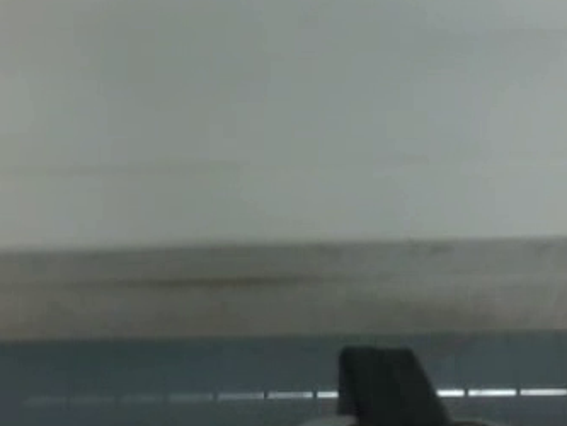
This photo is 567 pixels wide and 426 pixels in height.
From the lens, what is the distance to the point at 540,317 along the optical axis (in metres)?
0.250

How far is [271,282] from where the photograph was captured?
23.5 cm

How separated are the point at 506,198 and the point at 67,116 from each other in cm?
10.1

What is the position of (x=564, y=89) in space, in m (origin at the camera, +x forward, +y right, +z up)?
(0.240, 0.063, 0.028)

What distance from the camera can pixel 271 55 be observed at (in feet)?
0.804

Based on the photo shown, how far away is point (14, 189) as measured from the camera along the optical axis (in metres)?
0.228

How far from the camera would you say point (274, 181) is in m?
0.229

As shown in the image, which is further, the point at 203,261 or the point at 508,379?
the point at 508,379

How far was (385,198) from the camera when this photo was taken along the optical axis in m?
0.227

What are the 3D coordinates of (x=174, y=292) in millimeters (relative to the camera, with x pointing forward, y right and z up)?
(237, -25, -18)

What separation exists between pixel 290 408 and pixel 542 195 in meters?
0.290

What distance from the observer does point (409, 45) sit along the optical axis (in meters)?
0.246

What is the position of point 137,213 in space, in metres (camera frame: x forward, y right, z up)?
(0.225, -0.032, 0.000)

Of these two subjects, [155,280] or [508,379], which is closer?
[155,280]

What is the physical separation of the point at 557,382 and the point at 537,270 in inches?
10.74

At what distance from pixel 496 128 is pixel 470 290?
37 millimetres

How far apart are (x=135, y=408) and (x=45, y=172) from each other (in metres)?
0.284

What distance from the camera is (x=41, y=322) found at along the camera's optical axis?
0.247 metres

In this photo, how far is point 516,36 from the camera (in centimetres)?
24.7

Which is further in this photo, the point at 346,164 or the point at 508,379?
the point at 508,379

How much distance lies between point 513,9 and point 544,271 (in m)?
0.064
